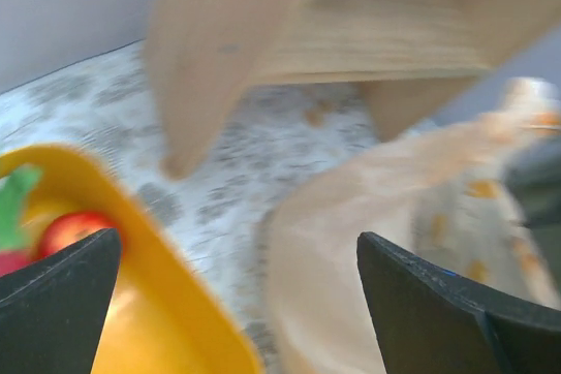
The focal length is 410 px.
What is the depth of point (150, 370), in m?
0.420
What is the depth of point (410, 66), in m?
0.456
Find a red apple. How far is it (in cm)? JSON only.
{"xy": [73, 227], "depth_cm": 37.6}
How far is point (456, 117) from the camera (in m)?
0.810
